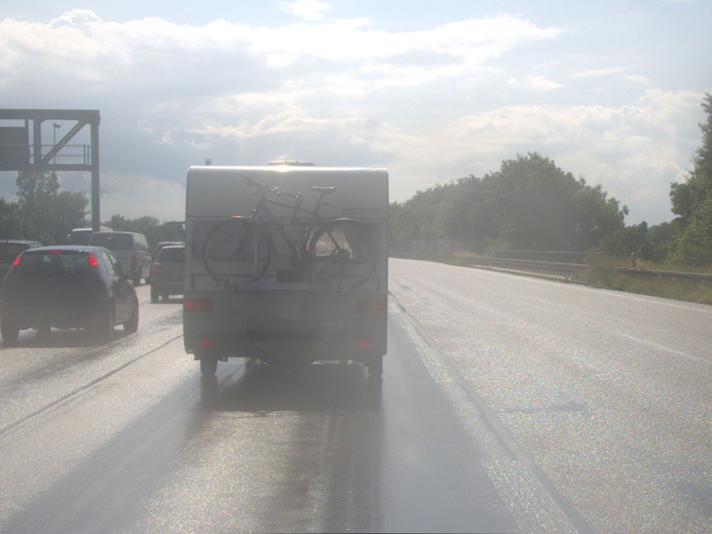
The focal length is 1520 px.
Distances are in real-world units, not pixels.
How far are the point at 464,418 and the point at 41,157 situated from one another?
2513 inches

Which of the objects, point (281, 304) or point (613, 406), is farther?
point (281, 304)

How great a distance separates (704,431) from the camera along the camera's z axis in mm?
12729

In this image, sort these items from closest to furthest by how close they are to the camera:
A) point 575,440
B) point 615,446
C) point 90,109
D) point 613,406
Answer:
point 615,446 < point 575,440 < point 613,406 < point 90,109

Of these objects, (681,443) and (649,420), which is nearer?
(681,443)

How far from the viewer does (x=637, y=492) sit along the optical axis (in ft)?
30.6

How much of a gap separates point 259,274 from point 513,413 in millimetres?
3256

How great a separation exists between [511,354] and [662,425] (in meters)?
8.50

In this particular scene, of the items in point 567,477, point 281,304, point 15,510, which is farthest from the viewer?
point 281,304

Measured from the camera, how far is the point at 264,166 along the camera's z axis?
53.0 feet

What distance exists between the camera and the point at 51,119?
7377cm

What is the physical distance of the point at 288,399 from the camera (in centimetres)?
1543

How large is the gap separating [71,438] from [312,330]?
4290mm

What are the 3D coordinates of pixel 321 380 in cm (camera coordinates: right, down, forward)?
(-36, 118, 1597)

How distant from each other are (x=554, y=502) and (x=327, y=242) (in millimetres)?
6736

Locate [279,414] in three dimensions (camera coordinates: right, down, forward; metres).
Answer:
(-0.69, 1.31, 13.73)

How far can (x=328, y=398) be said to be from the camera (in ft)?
51.4

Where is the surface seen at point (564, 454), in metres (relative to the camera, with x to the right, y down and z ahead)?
(1.52, 1.35, 11.08)

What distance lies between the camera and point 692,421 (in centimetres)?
1330

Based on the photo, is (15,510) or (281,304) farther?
(281,304)

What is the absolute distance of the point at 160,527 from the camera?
845cm

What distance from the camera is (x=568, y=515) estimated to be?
8.59 m

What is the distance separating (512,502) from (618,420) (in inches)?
189
